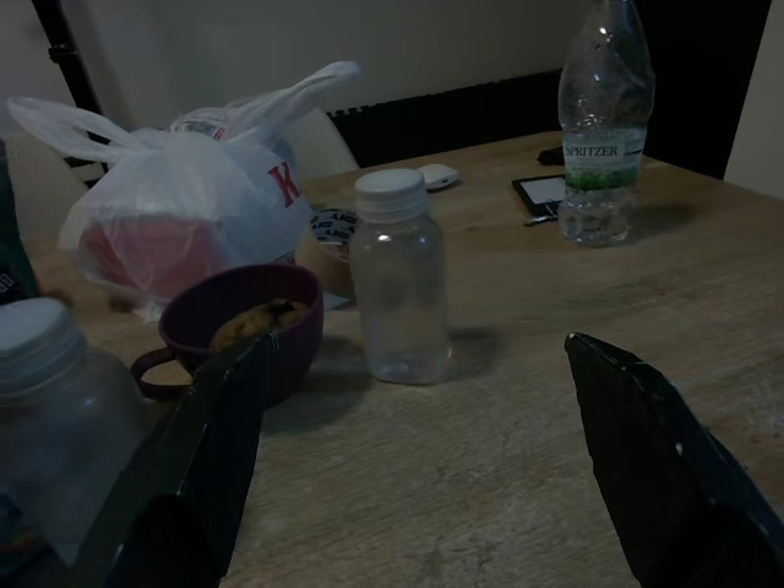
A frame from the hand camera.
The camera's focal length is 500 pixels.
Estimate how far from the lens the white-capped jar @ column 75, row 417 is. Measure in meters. Approx. 0.182 m.
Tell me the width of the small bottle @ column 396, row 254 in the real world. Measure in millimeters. Approx. 53 mm.
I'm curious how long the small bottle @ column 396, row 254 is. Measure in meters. Approx. 0.130 m.
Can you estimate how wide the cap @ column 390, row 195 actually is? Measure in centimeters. Approx. 3.7 cm.
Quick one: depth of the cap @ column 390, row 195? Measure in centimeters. Approx. 26.1 cm.
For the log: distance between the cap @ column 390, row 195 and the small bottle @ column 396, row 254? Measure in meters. Approx. 0.033 m.
